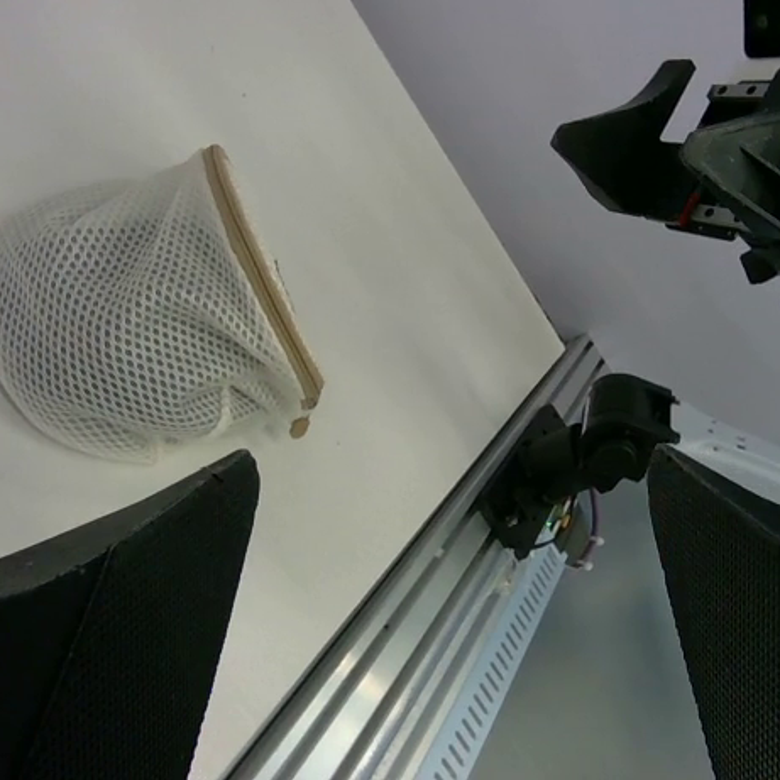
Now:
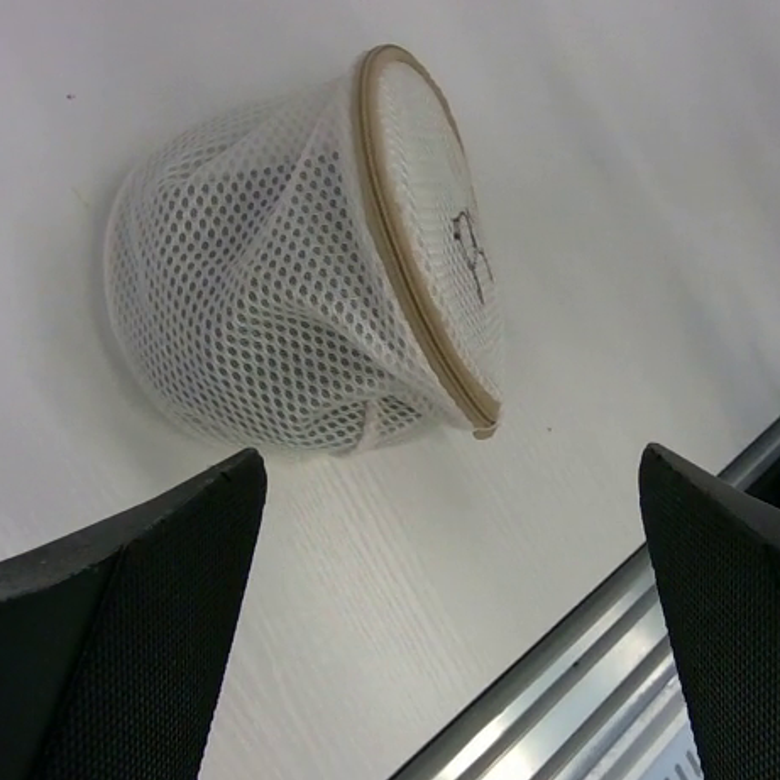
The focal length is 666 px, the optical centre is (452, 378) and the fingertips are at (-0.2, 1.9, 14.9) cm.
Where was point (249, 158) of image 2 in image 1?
[121, 212]
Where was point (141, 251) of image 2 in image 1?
[29, 278]
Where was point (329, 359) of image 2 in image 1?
[200, 350]
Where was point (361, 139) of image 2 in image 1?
[222, 194]
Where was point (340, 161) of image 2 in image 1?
[203, 211]
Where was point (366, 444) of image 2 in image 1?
[223, 425]
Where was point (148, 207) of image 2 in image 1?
[33, 245]
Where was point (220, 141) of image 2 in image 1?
[86, 204]
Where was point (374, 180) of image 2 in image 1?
[236, 218]
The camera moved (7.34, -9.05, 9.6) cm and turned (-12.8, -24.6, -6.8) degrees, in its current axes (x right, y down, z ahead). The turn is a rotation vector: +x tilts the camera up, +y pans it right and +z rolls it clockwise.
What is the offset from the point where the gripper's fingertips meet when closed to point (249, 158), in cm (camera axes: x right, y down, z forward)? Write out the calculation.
In image 1: (121, 212)
Lens distortion: small
With the camera's turn undone = (121, 212) rotated by (12.8, 24.6, 6.8) degrees = (447, 46)
Parallax in x = 447 - 249 = 198 px
Pixels from centre = 447 - 452 = -5 px
Depth = (focal length × move right - pixels from centre × move ahead) / parallax = (666 × 7.34 - (-5) × 9.6) / 198 = (4888.44 - (-48)) / 198 = 4936.44 / 198 = 24.9 cm
Right of the camera = (x - centre x) × depth / focal length = (249 - 452) × 24.9 / 666 = -7.6 cm
Down from the camera = (y - centre y) × depth / focal length = (158 - 378) × 24.9 / 666 = -8.2 cm
From the fingertips = (right, down, depth) - fingertips = (-7.6, -8.2, 24.9) - (-0.2, 1.9, 14.9) = (-7.4, -10.1, 10.0) cm
Would closing now pinch that exact spot? no
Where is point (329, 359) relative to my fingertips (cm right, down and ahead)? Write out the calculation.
In image 1: (200, 350)
Lens distortion: small
With the camera's turn undone = (200, 350) rotated by (12.8, 24.6, 6.8) degrees = (508, 189)
Parallax in x = 508 - 329 = 179 px
Pixels from centre = 508 - 452 = 56 px
Depth = (focal length × move right - pixels from centre × move ahead) / parallax = (666 × 7.34 - 56 × 9.6) / 179 = (4888.44 - 537.6) / 179 = 4350.84 / 179 = 24.3 cm
Right of the camera = (x - centre x) × depth / focal length = (329 - 452) × 24.3 / 666 = -4.5 cm
Down from the camera = (y - centre y) × depth / focal length = (359 - 378) × 24.3 / 666 = -0.7 cm
From the fingertips = (right, down, depth) - fingertips = (-4.5, -0.7, 24.3) - (-0.2, 1.9, 14.9) = (-4.3, -2.6, 9.4) cm
Would closing now pinch that exact spot? no
